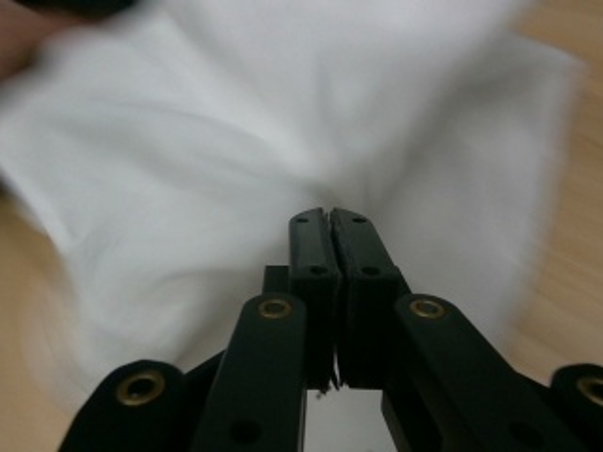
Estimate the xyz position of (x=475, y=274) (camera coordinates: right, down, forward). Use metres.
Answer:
(0.075, 0.021, 0.179)

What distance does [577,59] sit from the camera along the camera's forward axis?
0.249m

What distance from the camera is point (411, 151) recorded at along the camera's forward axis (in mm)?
197

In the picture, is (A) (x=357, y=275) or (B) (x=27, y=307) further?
(B) (x=27, y=307)

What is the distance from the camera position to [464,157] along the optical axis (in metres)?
0.200

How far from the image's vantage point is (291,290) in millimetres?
80

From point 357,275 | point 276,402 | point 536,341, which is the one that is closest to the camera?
point 276,402

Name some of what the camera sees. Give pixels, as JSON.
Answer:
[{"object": "cloth", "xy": [264, 121]}]

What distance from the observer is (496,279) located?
17.9 cm

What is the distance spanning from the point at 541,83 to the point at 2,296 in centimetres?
31.5

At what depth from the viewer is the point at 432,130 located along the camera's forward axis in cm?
20.4

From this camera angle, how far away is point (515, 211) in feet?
0.643

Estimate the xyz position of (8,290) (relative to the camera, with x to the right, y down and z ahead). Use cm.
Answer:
(-15.3, 3.4, 20.7)

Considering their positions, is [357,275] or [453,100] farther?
[453,100]

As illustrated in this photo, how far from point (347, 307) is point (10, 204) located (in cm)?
25.3

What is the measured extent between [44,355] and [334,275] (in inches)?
6.82

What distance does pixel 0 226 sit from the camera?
0.236 m

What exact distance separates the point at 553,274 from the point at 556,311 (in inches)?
0.68
